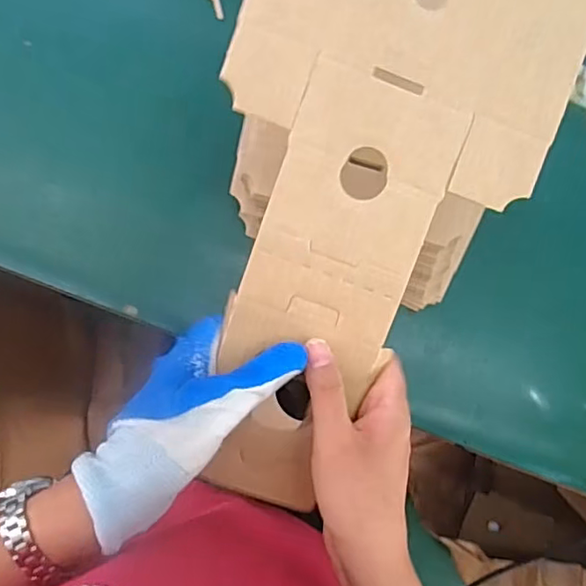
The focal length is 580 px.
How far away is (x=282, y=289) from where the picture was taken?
34.1 cm

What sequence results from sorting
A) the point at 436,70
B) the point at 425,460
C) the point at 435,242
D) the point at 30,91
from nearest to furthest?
the point at 436,70 < the point at 435,242 < the point at 30,91 < the point at 425,460

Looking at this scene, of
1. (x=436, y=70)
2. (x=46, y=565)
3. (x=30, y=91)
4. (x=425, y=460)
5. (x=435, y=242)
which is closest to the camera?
(x=46, y=565)

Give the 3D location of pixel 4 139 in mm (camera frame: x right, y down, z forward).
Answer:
(-258, -135, 543)

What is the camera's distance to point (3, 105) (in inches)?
21.41

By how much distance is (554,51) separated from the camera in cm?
34.5

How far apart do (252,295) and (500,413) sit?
332 mm

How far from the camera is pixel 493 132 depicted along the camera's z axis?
34.1 centimetres

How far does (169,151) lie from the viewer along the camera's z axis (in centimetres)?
57.0

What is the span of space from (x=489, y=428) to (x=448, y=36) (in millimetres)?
361

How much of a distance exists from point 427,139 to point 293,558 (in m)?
0.281

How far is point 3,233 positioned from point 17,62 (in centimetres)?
15.5

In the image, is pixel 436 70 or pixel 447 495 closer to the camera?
pixel 436 70

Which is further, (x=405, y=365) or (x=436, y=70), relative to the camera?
(x=405, y=365)

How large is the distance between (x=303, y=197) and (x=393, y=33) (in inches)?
4.10

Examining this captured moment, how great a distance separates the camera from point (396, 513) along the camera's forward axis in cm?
31.2

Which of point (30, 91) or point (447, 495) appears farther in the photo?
point (447, 495)

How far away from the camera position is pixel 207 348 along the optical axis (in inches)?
13.50

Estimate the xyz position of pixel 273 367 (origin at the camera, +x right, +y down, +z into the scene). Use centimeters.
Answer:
(-1.1, 4.2, 32.2)

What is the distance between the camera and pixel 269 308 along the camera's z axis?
1.122 feet

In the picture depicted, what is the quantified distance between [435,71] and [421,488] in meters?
1.058

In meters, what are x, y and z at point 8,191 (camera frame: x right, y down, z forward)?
(-0.254, -0.088, 0.537)

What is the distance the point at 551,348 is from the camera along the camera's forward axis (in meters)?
0.574
